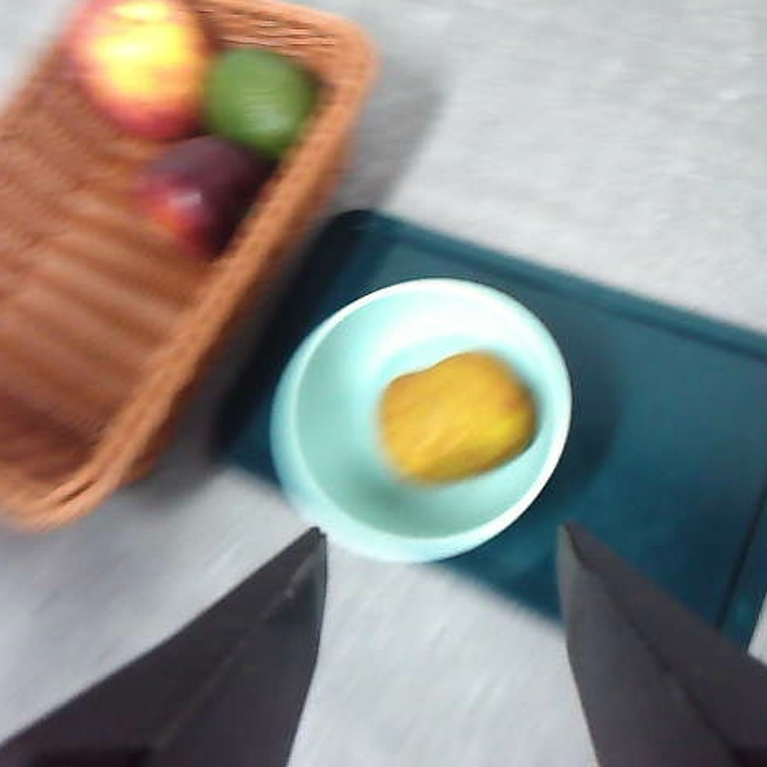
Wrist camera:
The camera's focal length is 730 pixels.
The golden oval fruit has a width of 0.058 m.
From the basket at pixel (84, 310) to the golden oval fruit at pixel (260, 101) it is 0.154 m.
